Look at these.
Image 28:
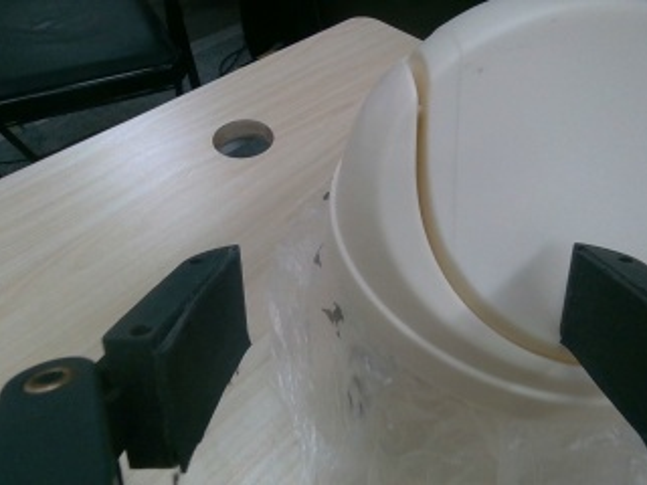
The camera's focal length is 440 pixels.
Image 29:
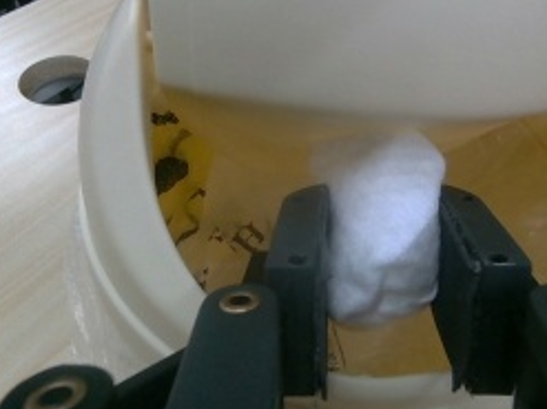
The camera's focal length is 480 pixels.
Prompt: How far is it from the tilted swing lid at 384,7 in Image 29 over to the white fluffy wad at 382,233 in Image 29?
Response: approx. 4.0cm

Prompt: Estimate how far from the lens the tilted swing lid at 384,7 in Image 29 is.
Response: approx. 8.0cm

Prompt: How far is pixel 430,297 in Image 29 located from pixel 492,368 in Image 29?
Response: approx. 1.8cm

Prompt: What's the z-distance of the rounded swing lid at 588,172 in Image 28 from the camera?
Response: approx. 11.1cm

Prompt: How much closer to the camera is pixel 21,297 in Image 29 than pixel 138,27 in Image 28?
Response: 72.5cm

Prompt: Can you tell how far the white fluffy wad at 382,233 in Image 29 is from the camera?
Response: approx. 8.8cm

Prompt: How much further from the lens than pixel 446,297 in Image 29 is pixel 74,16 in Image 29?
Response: approx. 30.4cm

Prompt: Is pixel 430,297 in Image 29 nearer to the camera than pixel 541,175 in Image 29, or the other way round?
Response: pixel 430,297 in Image 29

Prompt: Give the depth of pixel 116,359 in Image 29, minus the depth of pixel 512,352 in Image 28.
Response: 12.8cm

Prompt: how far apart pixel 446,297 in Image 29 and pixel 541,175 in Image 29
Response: approx. 7.1cm

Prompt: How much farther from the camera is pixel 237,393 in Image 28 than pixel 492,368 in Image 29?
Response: 17.0cm

